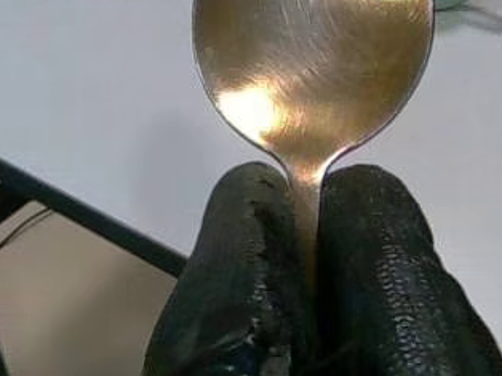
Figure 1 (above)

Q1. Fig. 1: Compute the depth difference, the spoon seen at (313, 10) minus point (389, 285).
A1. 1.6 inches.

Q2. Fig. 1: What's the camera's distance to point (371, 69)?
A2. 4.2 inches.

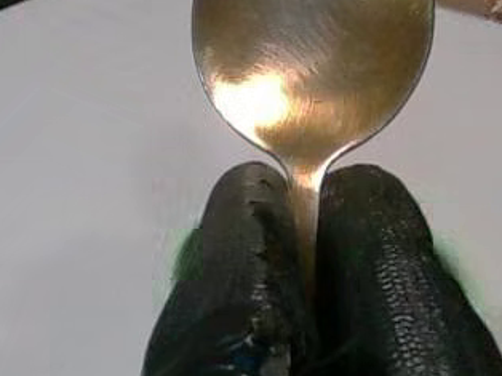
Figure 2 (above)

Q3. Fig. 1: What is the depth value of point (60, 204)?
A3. 10.9 inches.

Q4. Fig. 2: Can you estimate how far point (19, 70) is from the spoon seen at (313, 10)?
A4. 13.9 inches.

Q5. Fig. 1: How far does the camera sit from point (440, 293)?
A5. 2.6 inches.

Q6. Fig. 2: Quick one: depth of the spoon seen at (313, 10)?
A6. 4.3 inches.

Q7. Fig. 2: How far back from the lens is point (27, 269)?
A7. 11.1 inches.

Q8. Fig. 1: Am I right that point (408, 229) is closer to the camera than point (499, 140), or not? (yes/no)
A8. Yes.

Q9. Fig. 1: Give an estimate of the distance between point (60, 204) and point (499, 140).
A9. 8.0 inches.

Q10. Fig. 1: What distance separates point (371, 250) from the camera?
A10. 2.9 inches.

